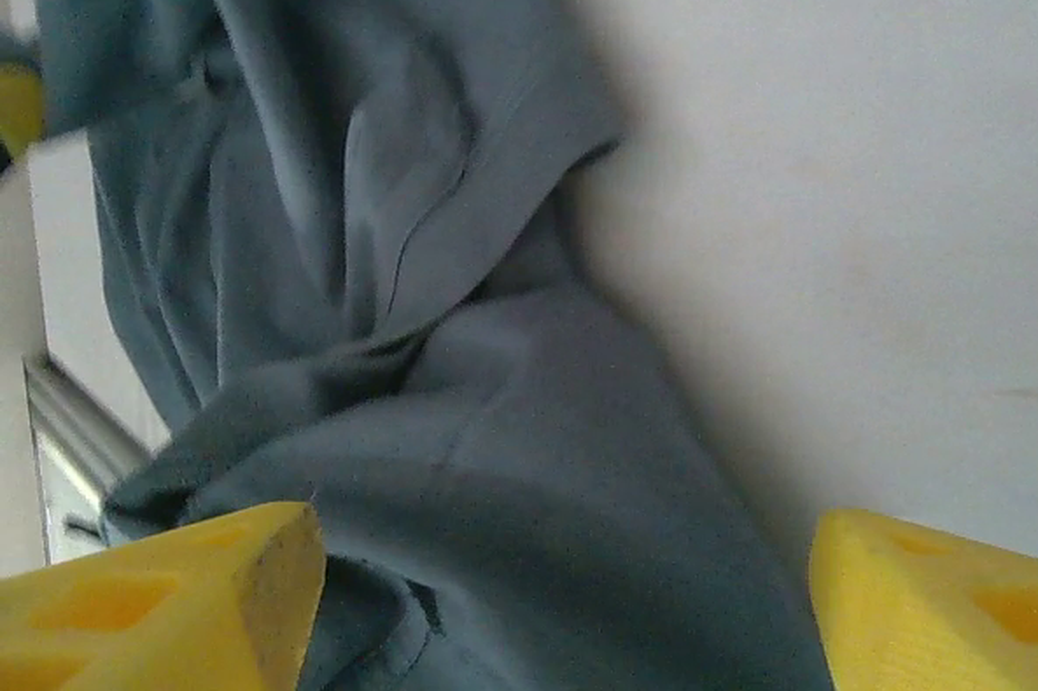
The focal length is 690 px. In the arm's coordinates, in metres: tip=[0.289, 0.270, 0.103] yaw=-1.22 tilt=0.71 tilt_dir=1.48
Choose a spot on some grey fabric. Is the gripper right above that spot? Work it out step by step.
Grey fabric: at (336, 90)
Where the gripper would land: (796, 383)
Gap right in the picture ≈ -0.147 m
Gap up in the picture ≈ 0.074 m
Picture right, in the arm's axes = (cos(yaw), sin(yaw)) = (cos(-1.22), sin(-1.22)) = (0.344, -0.939)
Picture up, in the arm's axes = (-sin(yaw), cos(yaw)) = (0.939, 0.344)
Move = gap right × picture right + gap up × picture up = -0.147 × (0.344, -0.939) + 0.074 × (0.939, 0.344) = (0.019, 0.163) m
Target = tip + move = (0.289, 0.270) + (0.019, 0.163) = (0.308, 0.433) m
Distance to move = √(0.019² + 0.163²) = 0.164 m
Lined up (within 0.02 m)? 0.164 ≥ 0.02, so no
